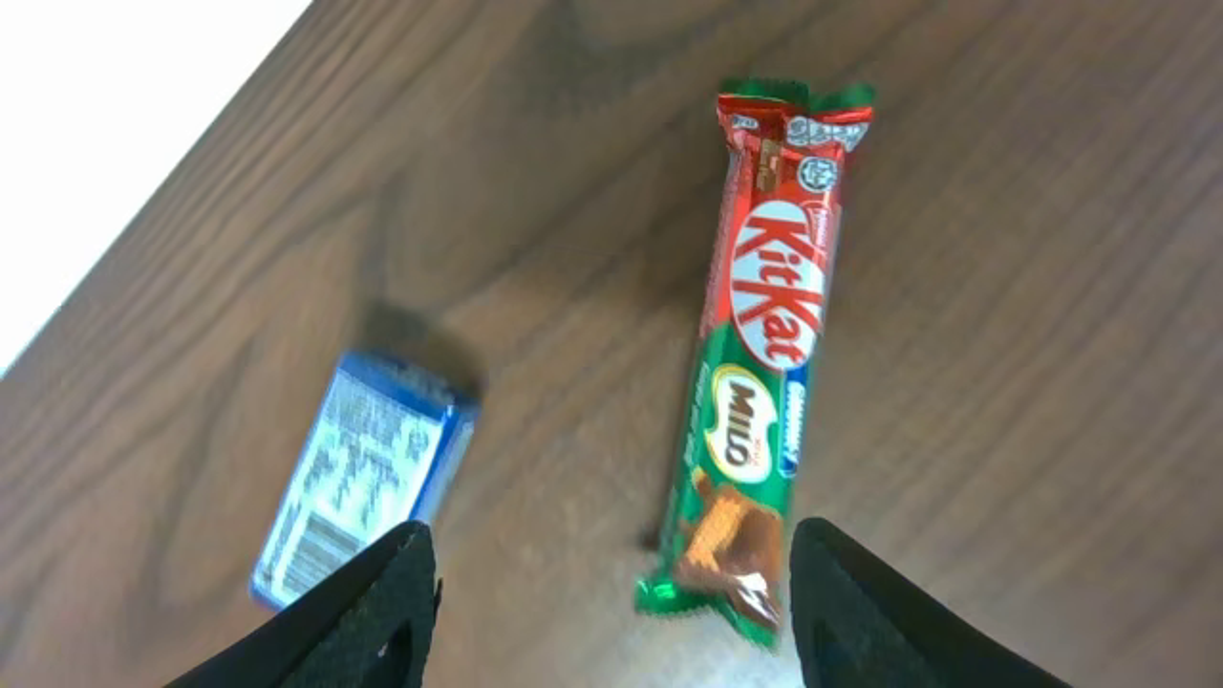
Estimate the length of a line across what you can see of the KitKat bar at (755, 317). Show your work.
Actual span ≈ 13.4 cm
Opposite edges: (703, 606), (799, 81)
Span in the image = √((799 - 703)² + (606 - 81)²) = 534 px
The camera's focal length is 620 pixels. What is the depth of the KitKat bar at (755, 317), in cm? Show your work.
Distance = focal length × actual span / span in the image = 620 × 13.4 / 534 = 15.6 cm
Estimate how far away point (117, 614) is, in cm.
21.1
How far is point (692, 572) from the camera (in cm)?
15.4
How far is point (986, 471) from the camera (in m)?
0.155
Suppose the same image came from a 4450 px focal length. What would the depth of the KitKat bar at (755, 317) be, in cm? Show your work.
Distance = focal length × actual span / span in the image = 4450 × 13.4 / 534 = 111.7 cm
